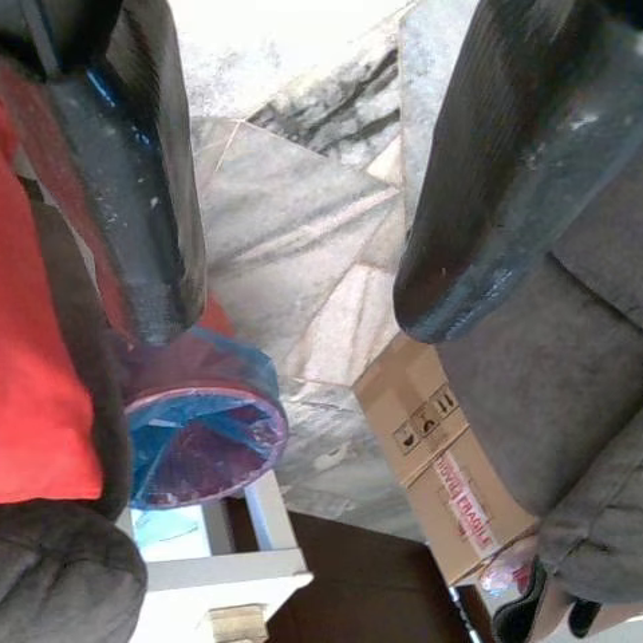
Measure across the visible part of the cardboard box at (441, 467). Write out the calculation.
True span ≈ 40.6 cm
Endpoints: (378, 358), (492, 554)
Span in pixels = √((492 − 378)² + (554 − 358)²) = 227 px
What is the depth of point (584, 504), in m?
0.504
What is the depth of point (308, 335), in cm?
100.2
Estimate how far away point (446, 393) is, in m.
0.932
